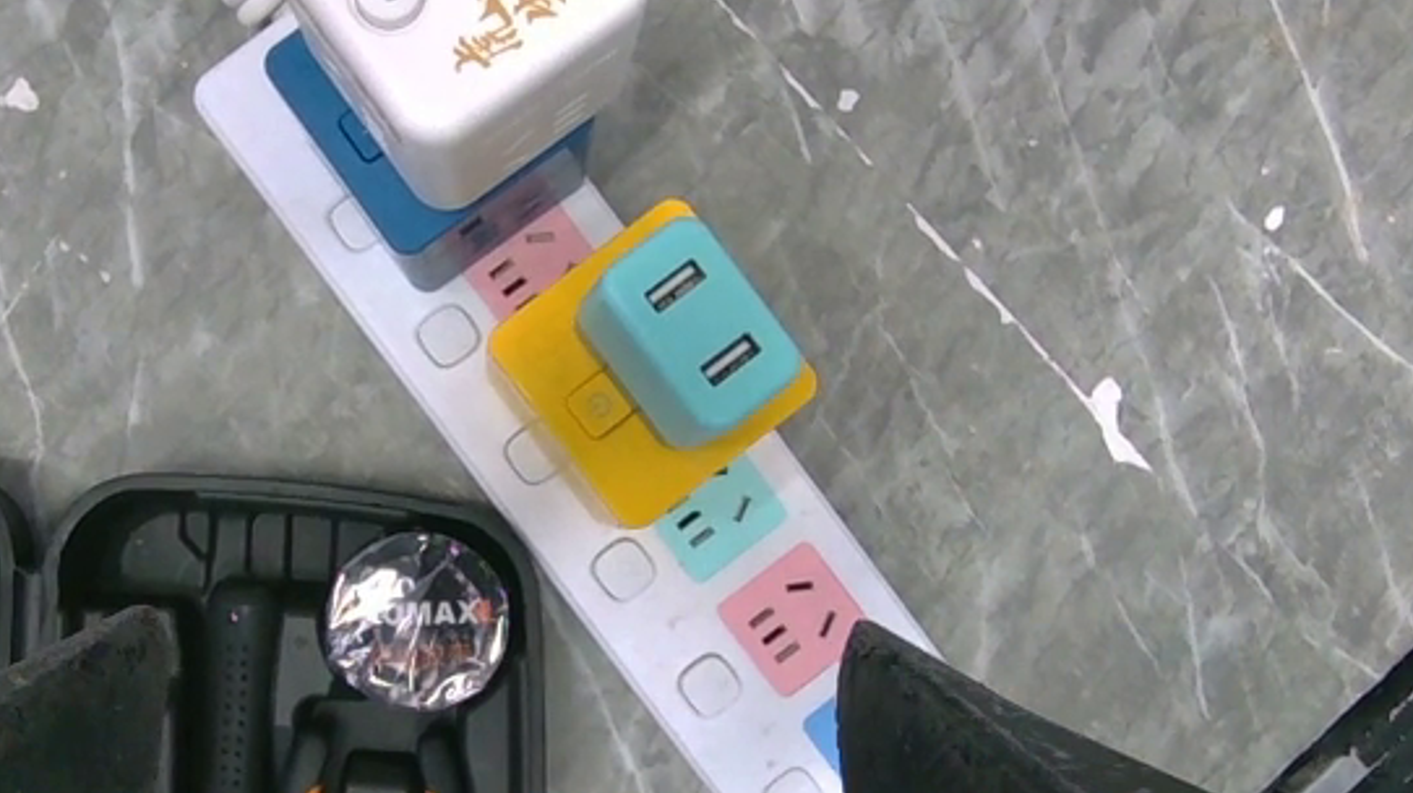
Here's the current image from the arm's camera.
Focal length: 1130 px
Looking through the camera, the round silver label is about 32.8 centimetres away.
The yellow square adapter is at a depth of 26.6 centimetres.
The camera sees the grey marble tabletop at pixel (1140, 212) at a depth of 35.6 centimetres.
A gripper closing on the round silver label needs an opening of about 5.4 centimetres.
